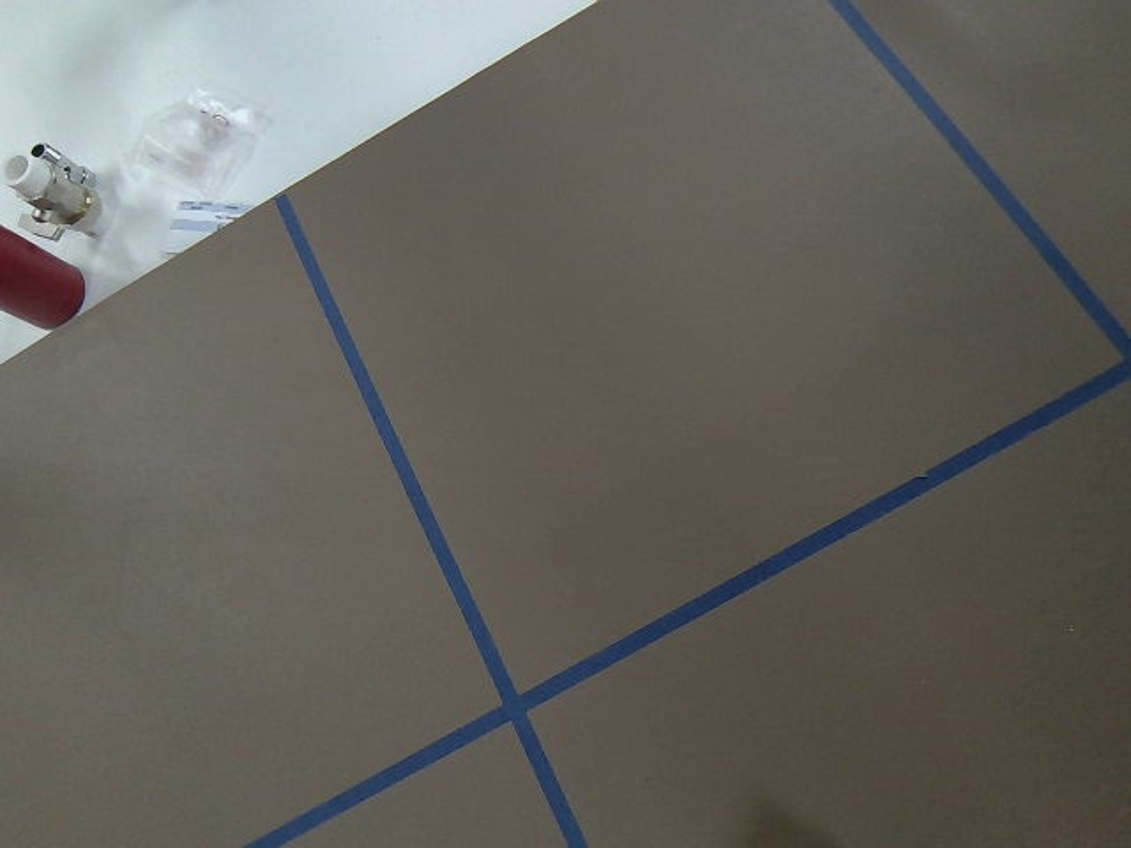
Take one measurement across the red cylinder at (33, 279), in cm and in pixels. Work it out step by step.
Actual size ≈ 5.9 cm
Opposite edges: (14, 314), (48, 252)
Apparent size = √((48 − 14)² + (314 − 252)²) = 71 px
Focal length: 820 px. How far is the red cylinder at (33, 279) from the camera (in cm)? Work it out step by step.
Depth = focal length × actual size / apparent size = 820 × 5.9 / 71 = 68.1 cm
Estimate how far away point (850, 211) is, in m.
0.508
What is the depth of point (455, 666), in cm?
49.2
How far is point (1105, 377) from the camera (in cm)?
45.5
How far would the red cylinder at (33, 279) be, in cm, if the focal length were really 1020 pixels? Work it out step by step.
Depth = focal length × actual size / apparent size = 1020 × 5.9 / 71 = 84.8 cm
